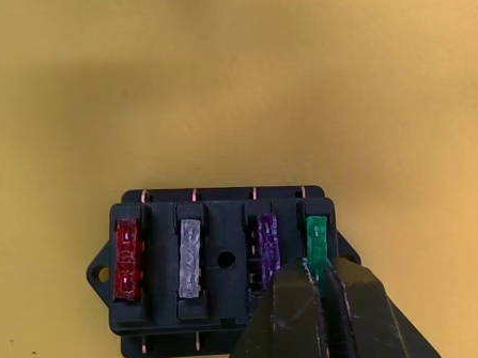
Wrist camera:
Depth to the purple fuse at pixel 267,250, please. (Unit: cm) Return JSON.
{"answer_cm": 11.5}
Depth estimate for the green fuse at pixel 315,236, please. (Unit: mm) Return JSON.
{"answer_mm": 111}
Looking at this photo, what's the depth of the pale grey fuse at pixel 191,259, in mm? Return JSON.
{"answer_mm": 113}
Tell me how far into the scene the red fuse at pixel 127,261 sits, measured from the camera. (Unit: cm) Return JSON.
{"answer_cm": 11.0}
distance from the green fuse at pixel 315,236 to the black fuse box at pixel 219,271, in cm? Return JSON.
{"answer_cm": 2.9}
